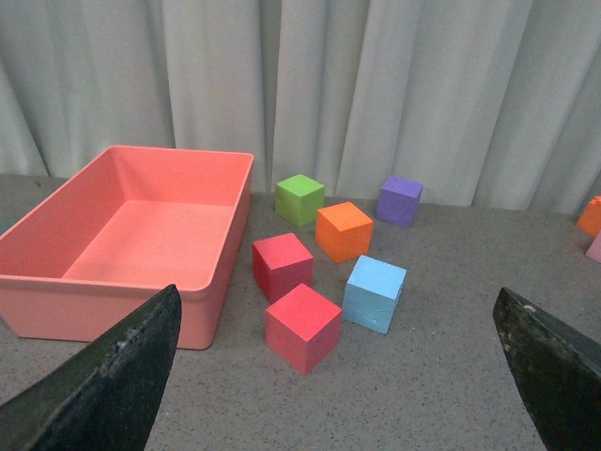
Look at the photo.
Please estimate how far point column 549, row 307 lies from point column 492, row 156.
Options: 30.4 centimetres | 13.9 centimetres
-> 30.4 centimetres
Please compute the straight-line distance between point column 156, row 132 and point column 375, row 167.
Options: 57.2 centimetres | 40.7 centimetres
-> 40.7 centimetres
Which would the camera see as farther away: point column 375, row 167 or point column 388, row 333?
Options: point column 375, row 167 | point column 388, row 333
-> point column 375, row 167
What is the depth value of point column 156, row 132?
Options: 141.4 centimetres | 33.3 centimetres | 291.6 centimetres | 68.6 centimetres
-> 68.6 centimetres
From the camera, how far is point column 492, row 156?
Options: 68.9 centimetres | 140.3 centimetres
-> 68.9 centimetres
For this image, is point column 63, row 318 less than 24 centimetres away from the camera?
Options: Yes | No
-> No
